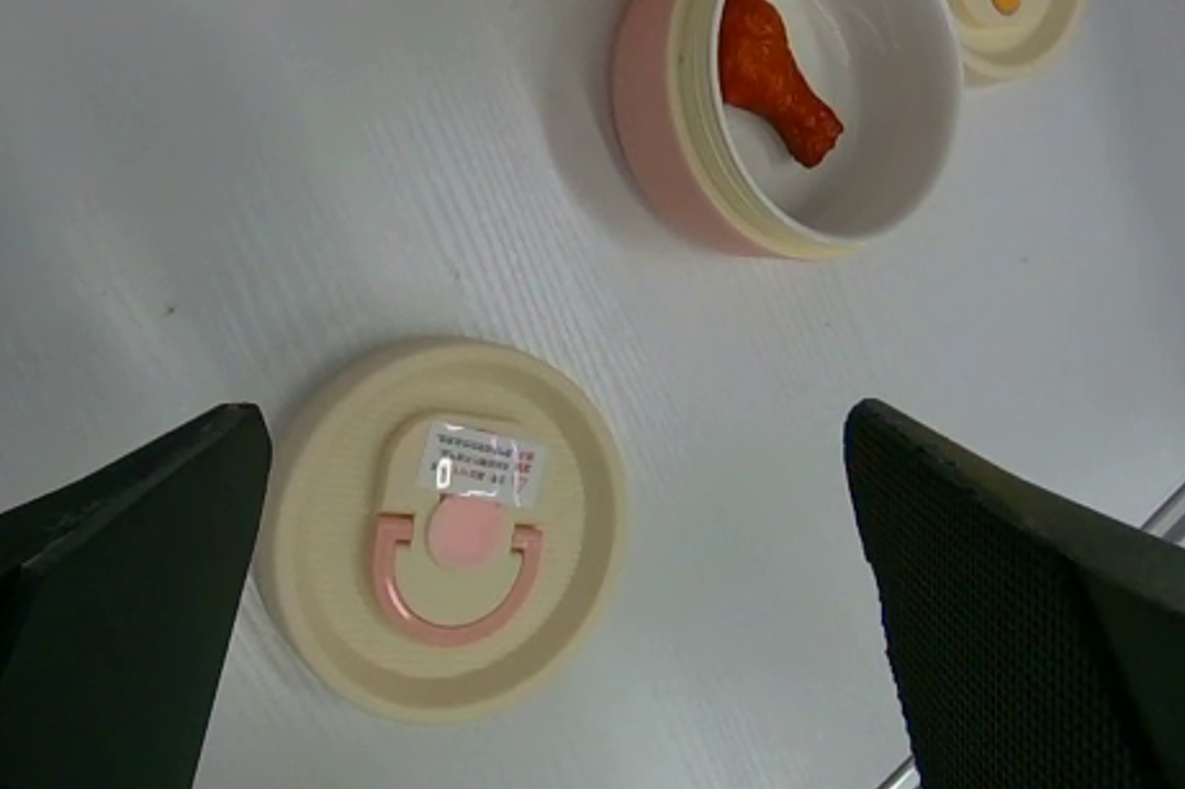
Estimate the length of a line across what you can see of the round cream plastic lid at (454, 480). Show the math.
True span: about 11.3 cm
Edge pixels: (402, 717), (485, 343)
Span in pixels = sqrt((485 - 402)^2 + (717 - 343)^2) = 383 px
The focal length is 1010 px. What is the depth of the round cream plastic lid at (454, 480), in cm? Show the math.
Depth = focal length * true span / span in pixels = 1010 * 11.3 / 383 = 29.8 cm
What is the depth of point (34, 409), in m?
0.263
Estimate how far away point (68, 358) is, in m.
0.266
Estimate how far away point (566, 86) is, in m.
0.334
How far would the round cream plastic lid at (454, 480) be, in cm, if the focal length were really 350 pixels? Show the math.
Depth = focal length * true span / span in pixels = 350 * 11.3 / 383 = 10.3 cm
